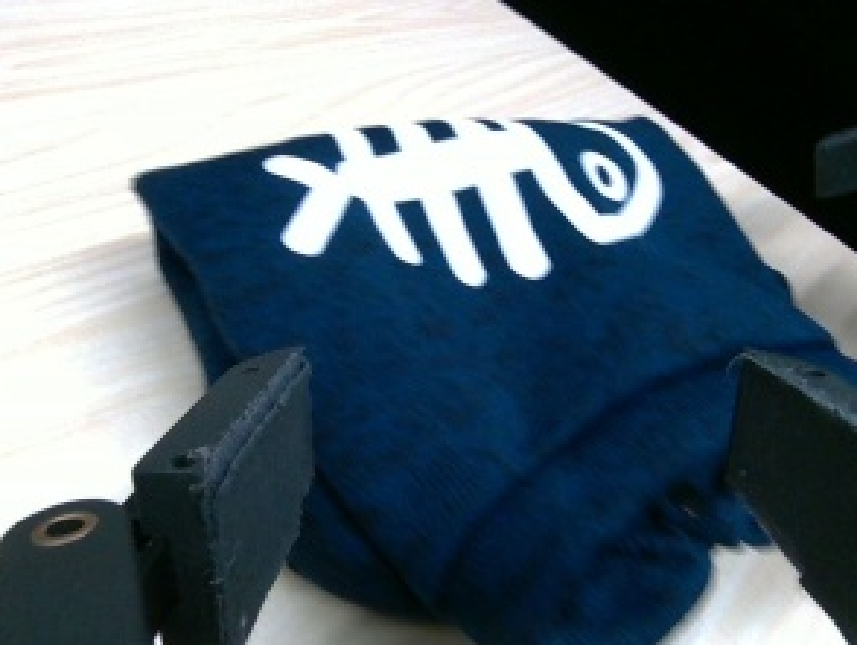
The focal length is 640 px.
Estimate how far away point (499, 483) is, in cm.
14.5
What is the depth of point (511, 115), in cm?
33.9
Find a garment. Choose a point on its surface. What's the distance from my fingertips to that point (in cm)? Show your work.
Where the fingertips would meet: at (520, 392), depth ≈ 11.4 cm
Garment: at (511, 278), depth ≈ 18.9 cm
Ahead = object depth - fingertip depth = 18.9 - 11.4 = 7.5 cm
Right of the fingertips ≈ 0.4 cm
Down from the fingertips ≈ -2.9 cm
Straight-line distance = √(ahead² + right² + down²) = √(7.5² + 0.4² + (-2.9)²) = 8.1 cm
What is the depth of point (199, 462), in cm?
6.7
